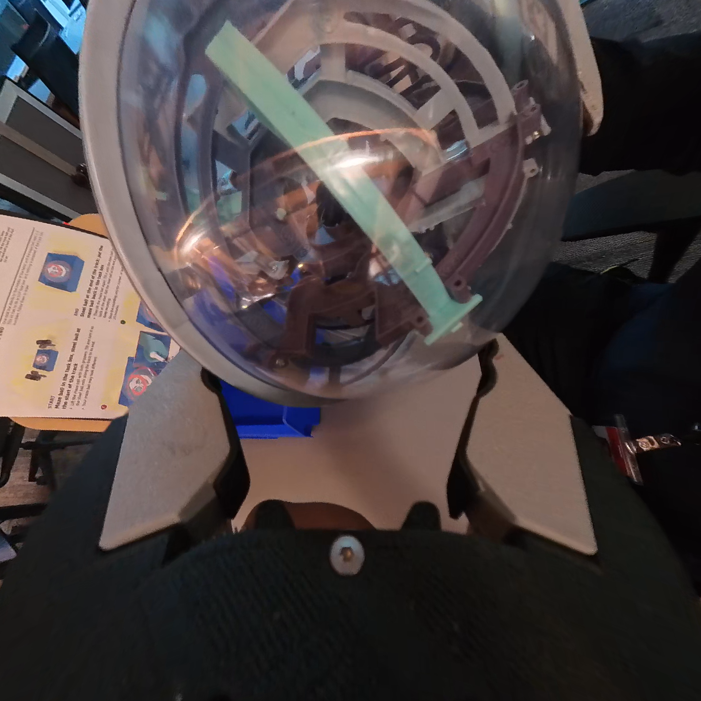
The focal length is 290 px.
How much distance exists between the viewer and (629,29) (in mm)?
1210

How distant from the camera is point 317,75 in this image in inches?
2.60

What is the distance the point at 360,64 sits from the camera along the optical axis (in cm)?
6.7

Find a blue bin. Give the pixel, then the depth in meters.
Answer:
[273,413], 0.478 meters

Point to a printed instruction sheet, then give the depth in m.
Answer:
(57,322), 0.414 m

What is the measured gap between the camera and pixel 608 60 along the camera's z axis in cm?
21.0

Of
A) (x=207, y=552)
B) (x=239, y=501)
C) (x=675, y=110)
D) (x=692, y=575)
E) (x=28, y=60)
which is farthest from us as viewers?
(x=28, y=60)

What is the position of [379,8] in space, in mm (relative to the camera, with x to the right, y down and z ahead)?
(7, -78, 67)

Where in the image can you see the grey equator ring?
[114, 212]

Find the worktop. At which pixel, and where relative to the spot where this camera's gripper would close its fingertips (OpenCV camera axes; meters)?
(379,432), offset (0.039, 0.125, 0.244)

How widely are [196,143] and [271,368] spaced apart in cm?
5.7

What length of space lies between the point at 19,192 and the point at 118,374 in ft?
1.92

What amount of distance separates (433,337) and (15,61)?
6.85m

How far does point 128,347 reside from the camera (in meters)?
0.46

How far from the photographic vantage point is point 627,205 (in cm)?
40.2

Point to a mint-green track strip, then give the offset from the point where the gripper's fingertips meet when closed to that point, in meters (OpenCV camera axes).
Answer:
(351,185), offset (0.001, -0.022, -0.086)

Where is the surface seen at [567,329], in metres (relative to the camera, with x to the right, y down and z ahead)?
(0.341, -0.033, 0.462)

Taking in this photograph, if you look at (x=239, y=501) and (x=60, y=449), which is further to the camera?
(x=60, y=449)

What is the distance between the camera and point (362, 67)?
0.07 meters

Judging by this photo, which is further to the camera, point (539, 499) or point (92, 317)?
point (92, 317)

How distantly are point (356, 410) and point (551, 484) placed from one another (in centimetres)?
36.0

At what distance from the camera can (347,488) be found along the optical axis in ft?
1.29
